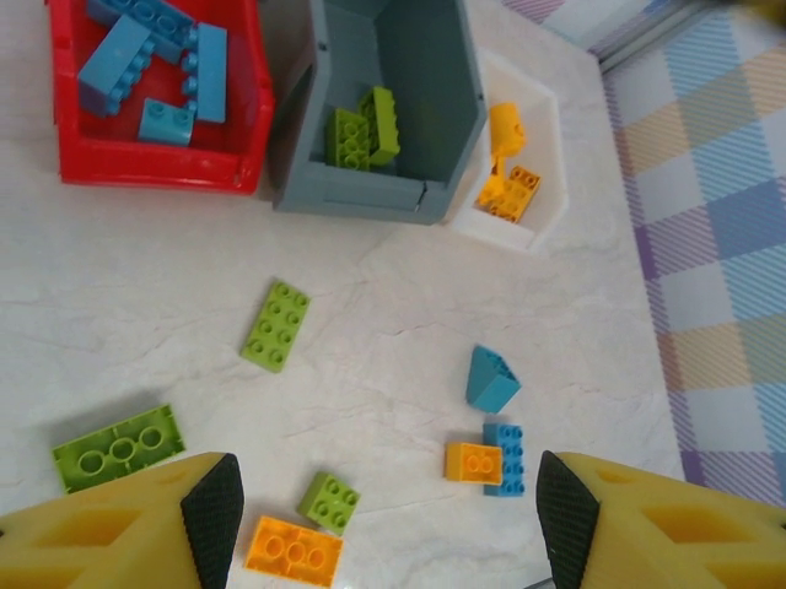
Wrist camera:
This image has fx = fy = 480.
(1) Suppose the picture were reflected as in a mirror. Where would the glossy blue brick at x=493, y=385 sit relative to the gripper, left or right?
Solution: Left.
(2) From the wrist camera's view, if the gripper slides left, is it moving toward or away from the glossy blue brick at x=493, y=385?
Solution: Away from.
